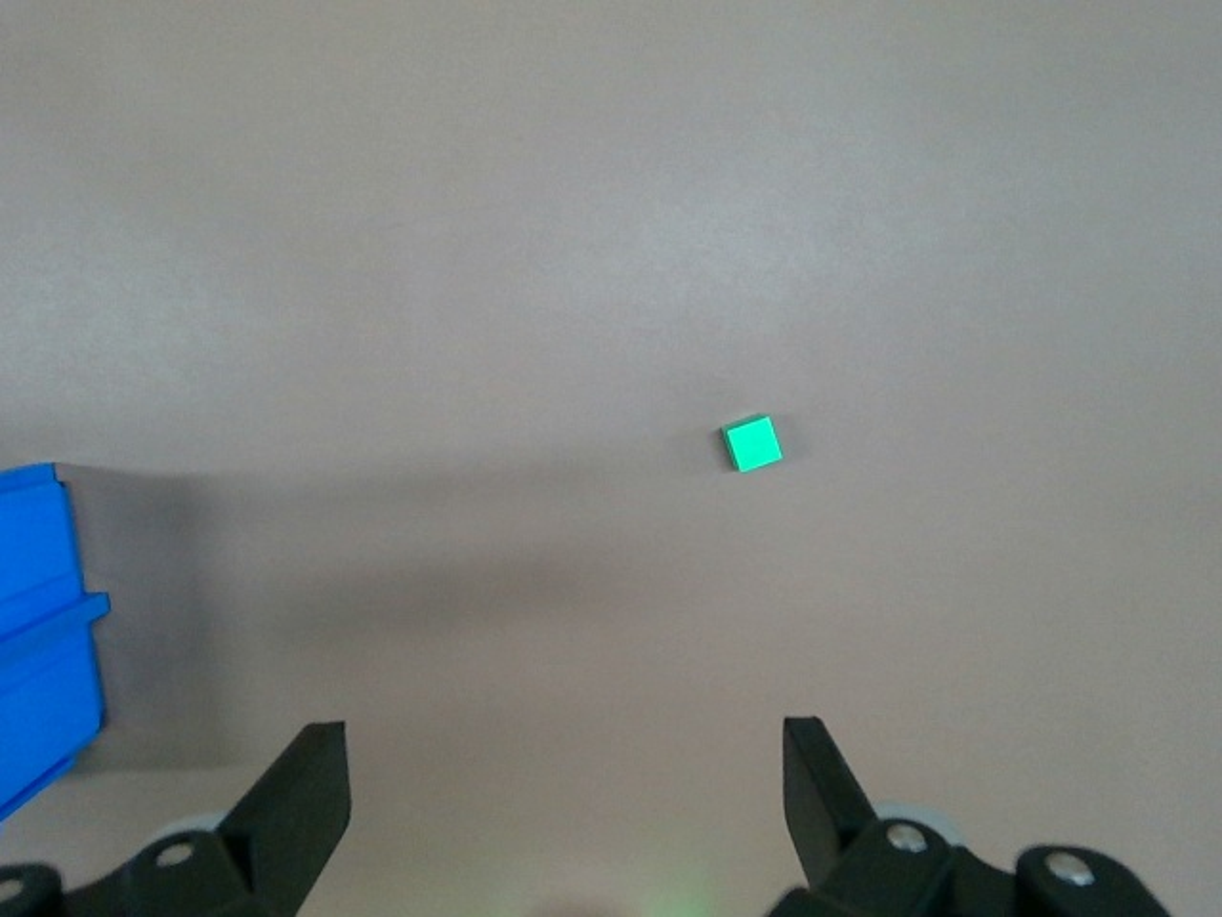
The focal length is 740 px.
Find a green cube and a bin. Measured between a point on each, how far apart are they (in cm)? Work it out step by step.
Green cube: at (753, 442), depth ≈ 58.4 cm
Bin: at (37, 667), depth ≈ 56.6 cm
Gap across the image ≈ 58.3 cm
Depth gap = 58.4 − 56.6 = 1.8 cm
Total distance = √(gap across the image² + depth gap²) = √(58.3² + 1.8²) = 58.3 cm
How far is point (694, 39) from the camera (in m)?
0.567
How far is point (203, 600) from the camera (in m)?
0.639
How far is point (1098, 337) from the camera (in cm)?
60.4
